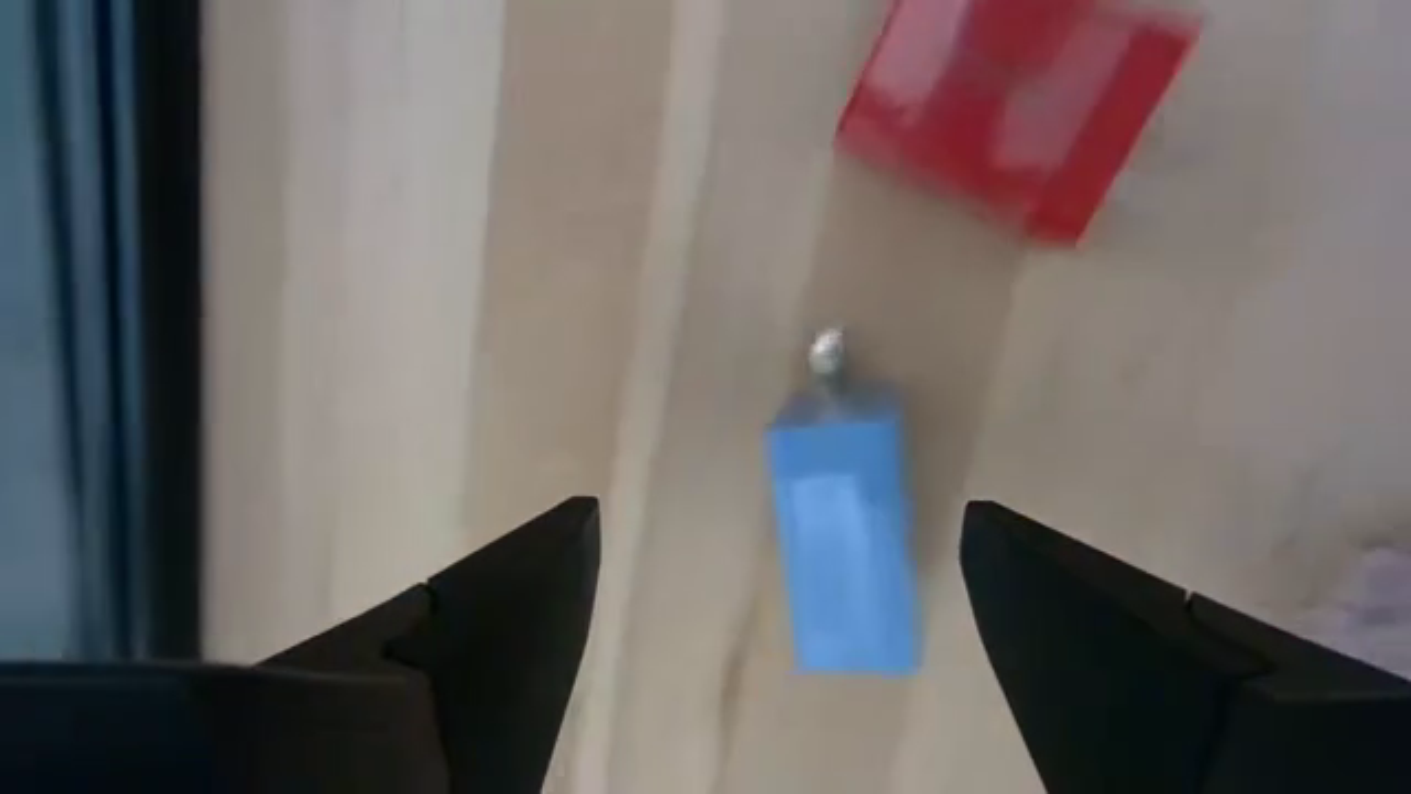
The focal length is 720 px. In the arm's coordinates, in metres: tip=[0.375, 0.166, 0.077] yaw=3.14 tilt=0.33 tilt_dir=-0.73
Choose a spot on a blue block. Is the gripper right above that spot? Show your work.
Blue block: at (843, 543)
Spot straight below the gripper: (811, 468)
Offset right in the image ≈ 0.007 m
Offset up in the image ≈ -0.016 m
Image right, in the arm's axes = (cos(yaw), sin(yaw)) = (cos(3.14), sin(3.14)) = (-1.000, 0.002)
Image up, in the arm's axes = (-sin(yaw), cos(yaw)) = (-0.002, -1.000)
Move = offset right · image right + offset up · image up = 0.007 · (-1.000, 0.002) + (-0.016) · (-0.002, -1.000) = (-0.007, 0.016) m
Goal = tip + move = (0.375, 0.166) + (-0.007, 0.016) = (0.368, 0.182) m
Length of the move = √((-0.007)² + 0.016²) = 0.017 m
Lined up (within 0.02 m)? 0.017 < 0.02, so yes
